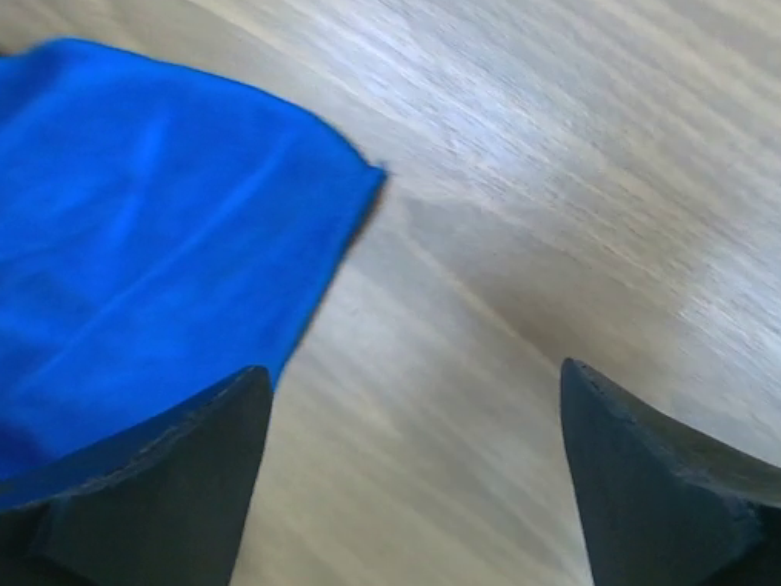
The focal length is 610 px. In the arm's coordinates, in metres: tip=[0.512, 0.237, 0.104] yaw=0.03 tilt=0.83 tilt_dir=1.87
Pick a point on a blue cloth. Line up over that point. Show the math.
Blue cloth: pixel (149, 217)
Where the gripper would land: (473, 339)
Offset right in the picture ≈ -0.129 m
Offset up in the picture ≈ 0.046 m
Picture right, in the arm's axes = (cos(yaw), sin(yaw)) = (cos(0.03), sin(0.03)) = (1.000, 0.030)
Picture up, in the arm's axes = (-sin(yaw), cos(yaw)) = (-0.030, 1.000)
Move = offset right * picture right + offset up * picture up = -0.129 * (1.000, 0.030) + 0.046 * (-0.030, 1.000) = (-0.130, 0.042) m
Target = tip + move = (0.512, 0.237) + (-0.130, 0.042) = (0.382, 0.279) m
Distance to move = sqrt((-0.130)^2 + 0.042^2) = 0.137 m
Lined up before the move (within 0.02 m)? 0.137 >= 0.02, so no
